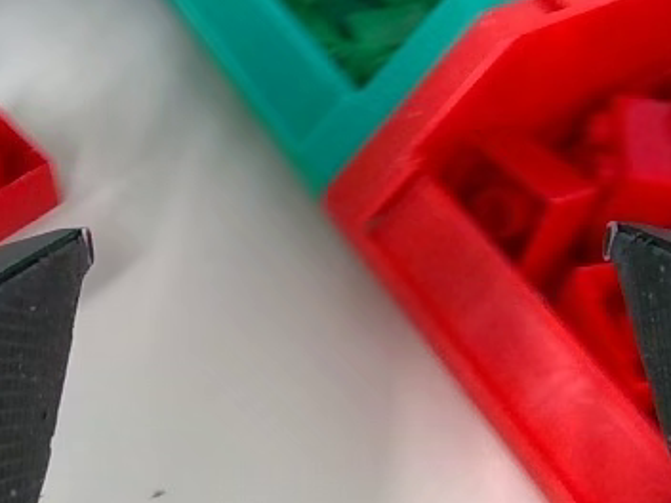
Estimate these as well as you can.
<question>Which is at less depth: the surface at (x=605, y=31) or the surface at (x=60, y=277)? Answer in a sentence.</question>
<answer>Between the surface at (x=60, y=277) and the surface at (x=605, y=31), the nearer to the camera turns out to be the surface at (x=60, y=277).</answer>
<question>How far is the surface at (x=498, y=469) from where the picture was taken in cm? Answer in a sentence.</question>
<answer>The distance from the camera to the surface at (x=498, y=469) is 19.6 cm.</answer>
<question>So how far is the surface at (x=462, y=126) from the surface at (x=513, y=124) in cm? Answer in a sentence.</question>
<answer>A straight line from the surface at (x=462, y=126) to the surface at (x=513, y=124) would be 1.9 cm long.</answer>
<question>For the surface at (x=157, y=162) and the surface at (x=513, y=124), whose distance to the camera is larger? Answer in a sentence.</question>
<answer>Comparing how far the surface at (x=157, y=162) and the surface at (x=513, y=124) are from the camera, the farther is the surface at (x=157, y=162).</answer>
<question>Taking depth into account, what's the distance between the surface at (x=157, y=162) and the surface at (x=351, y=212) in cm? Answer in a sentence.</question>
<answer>Measured in 3D, the distance from the surface at (x=157, y=162) to the surface at (x=351, y=212) is 7.8 cm.</answer>
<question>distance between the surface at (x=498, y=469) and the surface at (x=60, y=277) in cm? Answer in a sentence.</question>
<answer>As the crow flies, the surface at (x=498, y=469) to the surface at (x=60, y=277) is 14.0 cm.</answer>
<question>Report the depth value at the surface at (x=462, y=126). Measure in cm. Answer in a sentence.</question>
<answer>From where the picture was taken, the surface at (x=462, y=126) is about 18.8 cm away.</answer>
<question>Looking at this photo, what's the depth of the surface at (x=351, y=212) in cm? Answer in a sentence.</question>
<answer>The surface at (x=351, y=212) lies at roughly 19.6 cm from the camera.</answer>
